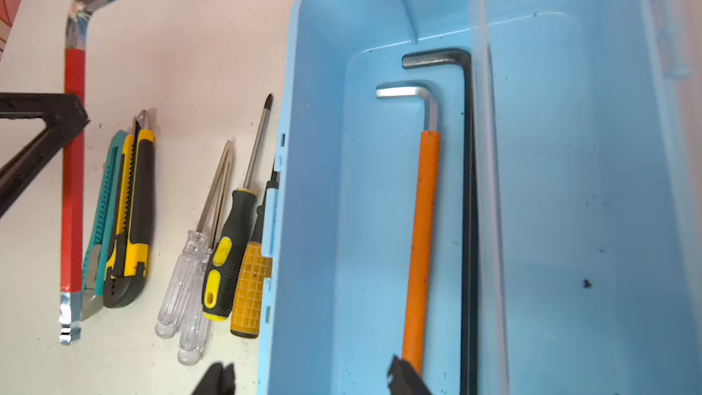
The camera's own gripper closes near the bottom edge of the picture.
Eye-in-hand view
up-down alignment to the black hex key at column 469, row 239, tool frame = down 4 cm
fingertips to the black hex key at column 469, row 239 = 15 cm
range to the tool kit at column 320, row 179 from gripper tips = 14 cm
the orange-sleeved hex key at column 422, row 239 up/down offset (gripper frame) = down 4 cm
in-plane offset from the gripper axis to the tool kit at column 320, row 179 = right 1 cm; down 2 cm
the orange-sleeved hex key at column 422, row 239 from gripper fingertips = 14 cm
